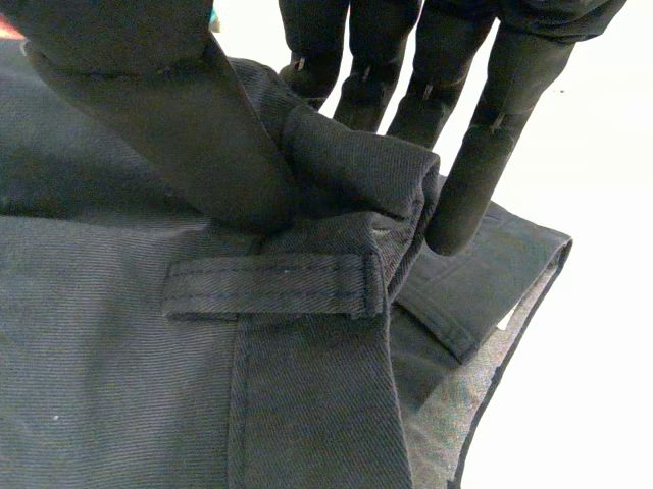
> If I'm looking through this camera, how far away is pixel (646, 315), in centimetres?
Roughly 37.4 centimetres.
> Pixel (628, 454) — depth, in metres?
About 0.282 metres from the camera.
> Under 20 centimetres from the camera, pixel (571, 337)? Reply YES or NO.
NO
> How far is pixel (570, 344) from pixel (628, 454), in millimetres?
Approximately 87 millimetres.
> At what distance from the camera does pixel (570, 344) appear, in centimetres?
I'd estimate 34.3 centimetres.
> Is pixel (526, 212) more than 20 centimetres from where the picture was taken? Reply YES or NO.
YES
